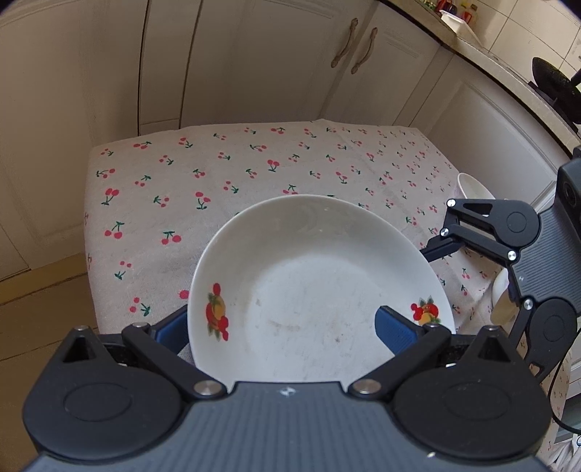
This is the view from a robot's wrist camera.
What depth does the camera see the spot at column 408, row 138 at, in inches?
16.8

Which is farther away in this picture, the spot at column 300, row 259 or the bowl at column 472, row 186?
bowl at column 472, row 186

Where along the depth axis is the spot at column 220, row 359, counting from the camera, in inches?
5.0

